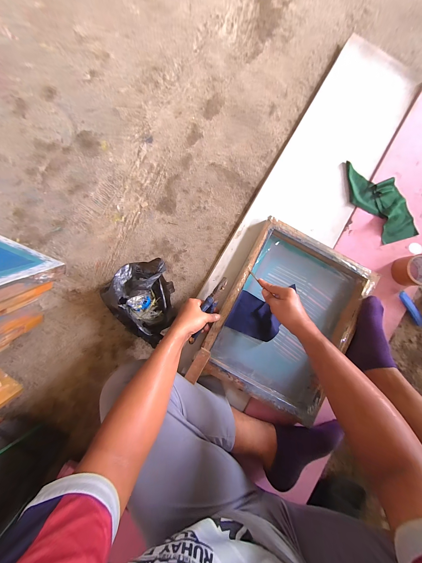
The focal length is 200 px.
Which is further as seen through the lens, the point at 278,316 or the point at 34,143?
the point at 34,143

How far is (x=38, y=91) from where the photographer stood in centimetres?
58.0

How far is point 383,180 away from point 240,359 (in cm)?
67.6

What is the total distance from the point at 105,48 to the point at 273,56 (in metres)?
0.513

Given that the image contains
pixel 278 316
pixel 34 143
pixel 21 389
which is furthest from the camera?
pixel 34 143

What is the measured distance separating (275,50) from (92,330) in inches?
39.92

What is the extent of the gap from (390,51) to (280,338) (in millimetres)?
980

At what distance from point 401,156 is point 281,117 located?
0.378m

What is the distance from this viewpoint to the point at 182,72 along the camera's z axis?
608 mm

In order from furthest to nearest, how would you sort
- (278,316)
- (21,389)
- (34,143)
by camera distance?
(34,143) > (21,389) > (278,316)

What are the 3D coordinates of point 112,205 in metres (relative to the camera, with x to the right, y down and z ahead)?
(-0.292, -0.224, 0.583)

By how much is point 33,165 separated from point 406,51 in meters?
1.203

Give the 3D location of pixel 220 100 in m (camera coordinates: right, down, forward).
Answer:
(0.030, -0.557, 0.607)

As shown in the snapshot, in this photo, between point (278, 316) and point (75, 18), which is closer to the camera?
point (278, 316)

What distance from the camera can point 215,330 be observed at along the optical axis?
527 millimetres

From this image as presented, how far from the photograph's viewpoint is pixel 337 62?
60.4 cm

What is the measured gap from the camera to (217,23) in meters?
0.618

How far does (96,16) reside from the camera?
0.589m

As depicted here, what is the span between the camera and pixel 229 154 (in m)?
0.598

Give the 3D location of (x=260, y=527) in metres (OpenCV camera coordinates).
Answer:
(0.089, 0.445, 0.356)

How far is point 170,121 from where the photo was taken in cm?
59.7

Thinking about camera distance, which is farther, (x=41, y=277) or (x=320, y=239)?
(x=320, y=239)

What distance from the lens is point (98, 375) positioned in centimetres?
55.2
